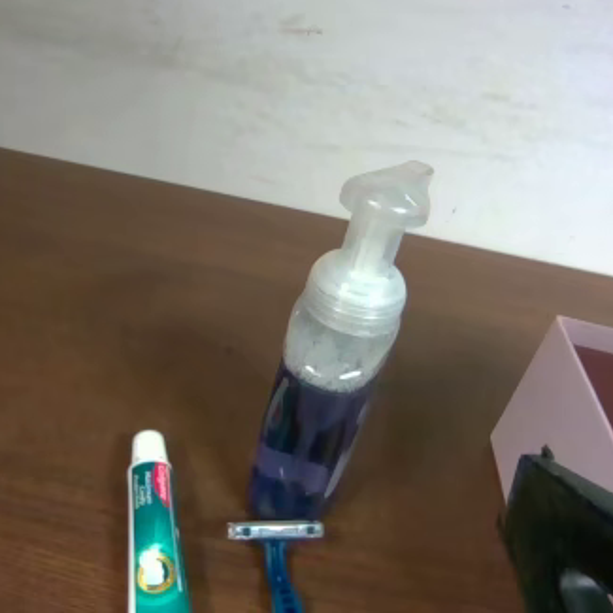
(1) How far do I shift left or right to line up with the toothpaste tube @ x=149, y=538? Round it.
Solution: 3 cm left
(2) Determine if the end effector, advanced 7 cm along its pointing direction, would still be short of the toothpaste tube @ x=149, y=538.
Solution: yes
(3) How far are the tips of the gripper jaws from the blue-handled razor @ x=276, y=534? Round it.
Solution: 21 cm
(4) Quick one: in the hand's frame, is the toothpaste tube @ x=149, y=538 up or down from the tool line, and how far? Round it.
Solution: 14 cm down
